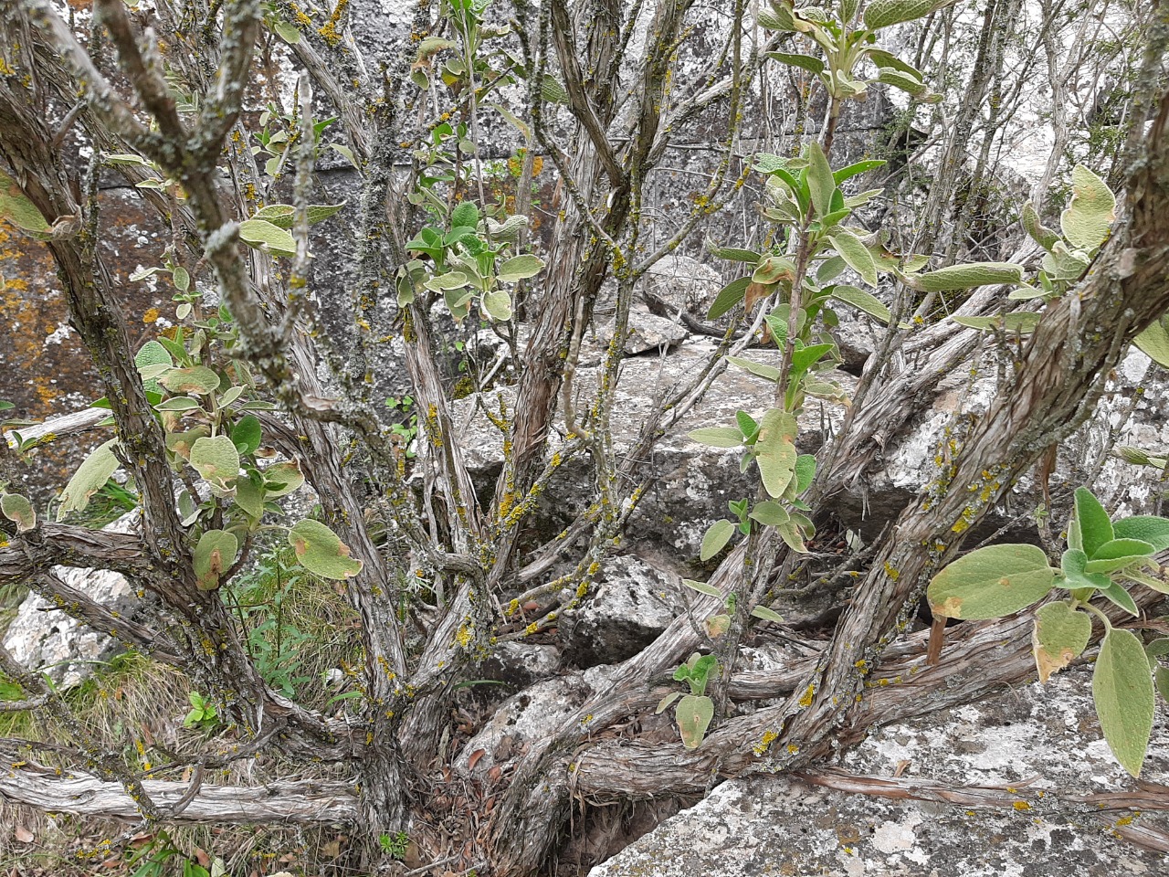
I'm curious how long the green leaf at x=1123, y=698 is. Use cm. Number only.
7.3
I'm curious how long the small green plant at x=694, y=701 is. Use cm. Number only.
7.0
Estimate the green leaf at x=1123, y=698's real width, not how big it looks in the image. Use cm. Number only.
2.9
